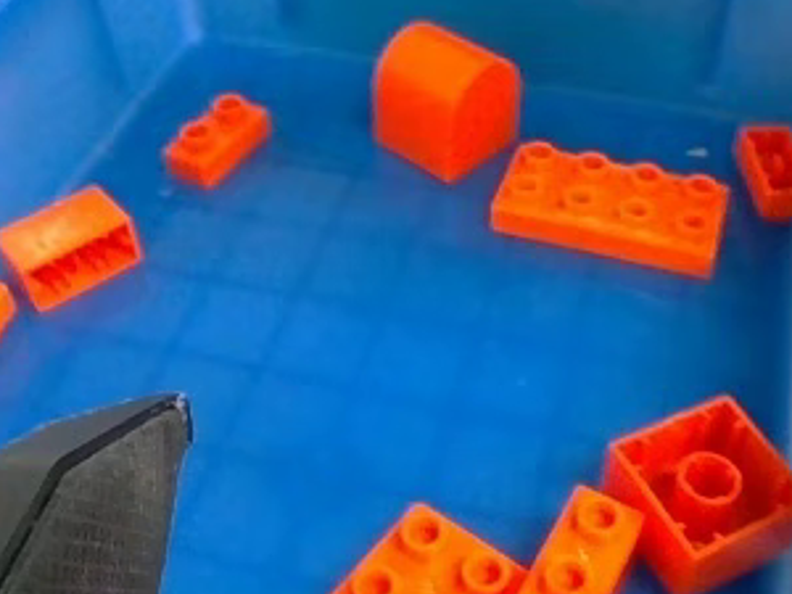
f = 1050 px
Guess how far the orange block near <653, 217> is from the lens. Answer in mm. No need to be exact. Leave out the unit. 276
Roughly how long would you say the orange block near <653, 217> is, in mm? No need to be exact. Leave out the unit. 58
